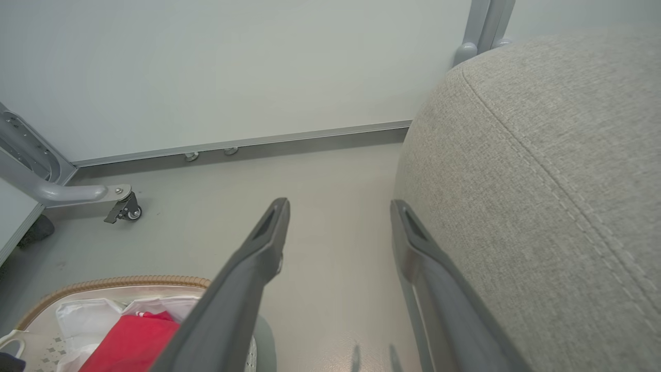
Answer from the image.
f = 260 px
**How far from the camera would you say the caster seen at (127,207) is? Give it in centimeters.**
Roughly 54.2 centimeters.

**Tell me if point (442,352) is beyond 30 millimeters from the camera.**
yep

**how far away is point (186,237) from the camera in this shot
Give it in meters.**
The depth is 0.528 meters.

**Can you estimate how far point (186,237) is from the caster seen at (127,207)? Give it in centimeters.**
That's roughly 15.7 centimeters.

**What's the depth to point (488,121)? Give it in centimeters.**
That's 17.9 centimeters.

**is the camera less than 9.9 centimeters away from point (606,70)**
nope

